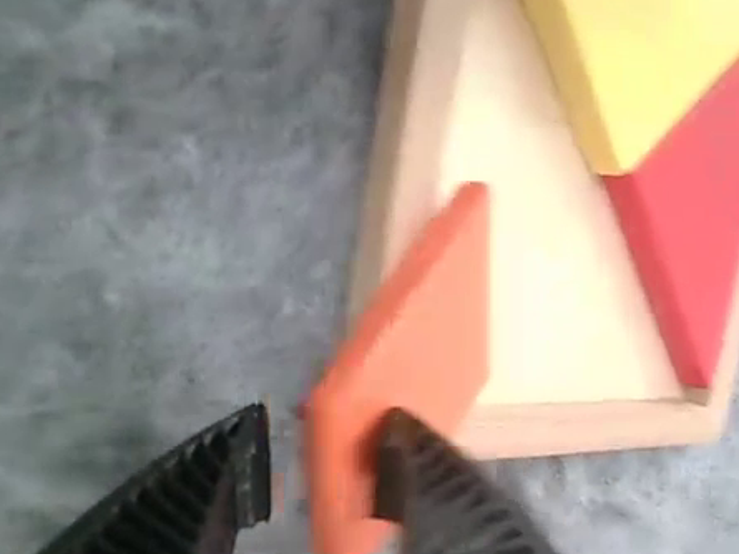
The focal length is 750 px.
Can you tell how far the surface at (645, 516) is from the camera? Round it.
8in
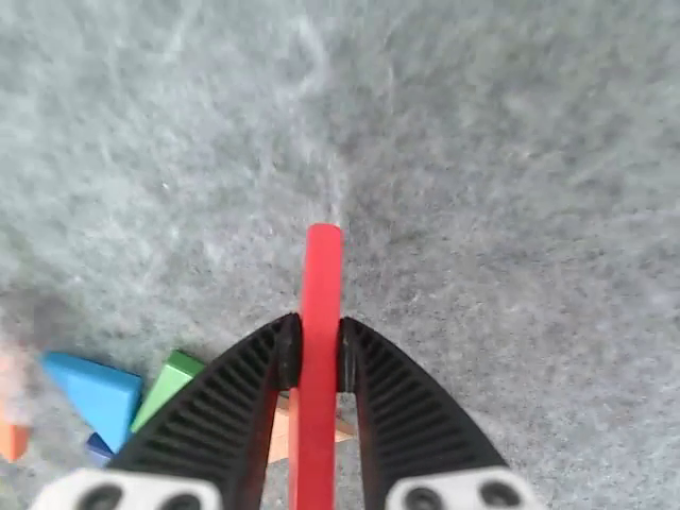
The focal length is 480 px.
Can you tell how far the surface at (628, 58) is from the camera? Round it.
5in
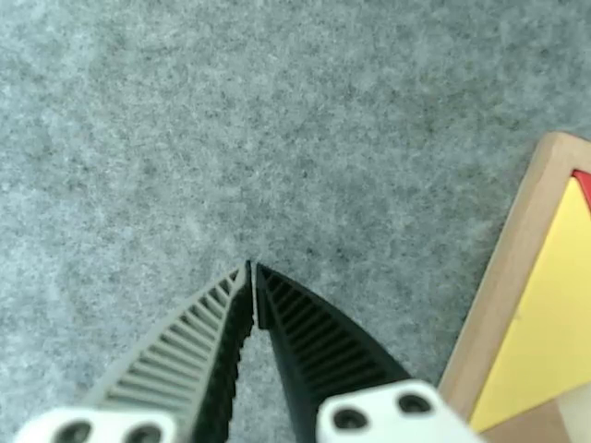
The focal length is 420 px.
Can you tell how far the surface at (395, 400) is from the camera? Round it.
3in
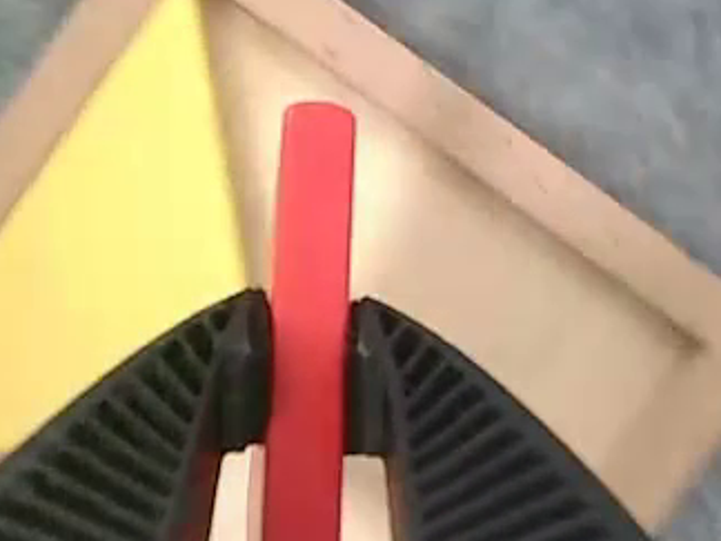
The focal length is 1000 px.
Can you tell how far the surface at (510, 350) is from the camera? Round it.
7in
